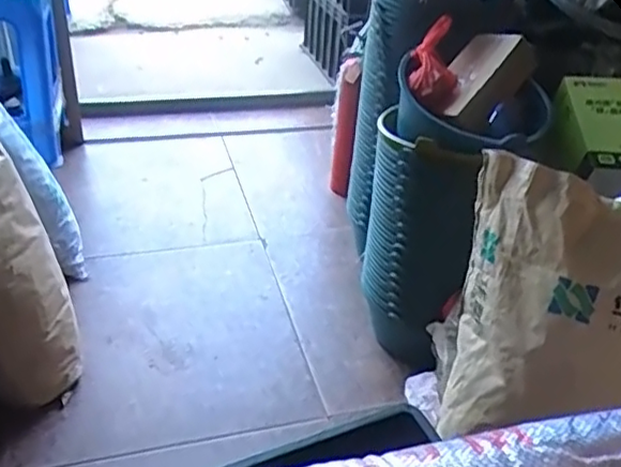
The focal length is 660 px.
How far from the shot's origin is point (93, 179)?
1862mm

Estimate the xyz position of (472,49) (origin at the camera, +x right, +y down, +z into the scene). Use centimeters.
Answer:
(32.3, -36.6, 131.1)

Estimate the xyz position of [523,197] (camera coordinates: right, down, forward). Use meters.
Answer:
(0.295, -0.050, 0.913)

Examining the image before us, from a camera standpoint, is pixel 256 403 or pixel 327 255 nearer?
pixel 256 403

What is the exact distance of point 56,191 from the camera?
5.114ft

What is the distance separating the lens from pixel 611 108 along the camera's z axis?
1271 millimetres

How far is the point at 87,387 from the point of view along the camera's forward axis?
133.4cm

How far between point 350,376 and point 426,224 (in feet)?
1.356

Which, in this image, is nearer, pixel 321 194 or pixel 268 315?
pixel 268 315

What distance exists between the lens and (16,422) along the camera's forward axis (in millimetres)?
1249

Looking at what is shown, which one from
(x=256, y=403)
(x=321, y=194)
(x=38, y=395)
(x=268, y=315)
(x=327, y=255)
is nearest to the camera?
(x=38, y=395)

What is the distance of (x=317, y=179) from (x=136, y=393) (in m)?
1.105

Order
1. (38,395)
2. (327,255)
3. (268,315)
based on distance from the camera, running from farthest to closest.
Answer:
(327,255)
(268,315)
(38,395)

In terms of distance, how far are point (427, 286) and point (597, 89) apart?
51.5 cm

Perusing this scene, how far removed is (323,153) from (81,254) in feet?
3.287

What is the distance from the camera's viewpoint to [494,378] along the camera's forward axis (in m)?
0.938

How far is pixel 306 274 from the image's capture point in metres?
1.790

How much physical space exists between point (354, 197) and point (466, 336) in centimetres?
71.4

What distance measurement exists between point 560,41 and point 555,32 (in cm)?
2.2

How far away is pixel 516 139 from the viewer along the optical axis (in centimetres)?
113.4

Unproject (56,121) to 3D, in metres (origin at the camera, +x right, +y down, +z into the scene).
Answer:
(-0.790, -0.348, 2.044)

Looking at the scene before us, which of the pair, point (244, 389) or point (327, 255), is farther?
point (327, 255)

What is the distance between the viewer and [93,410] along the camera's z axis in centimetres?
130.9
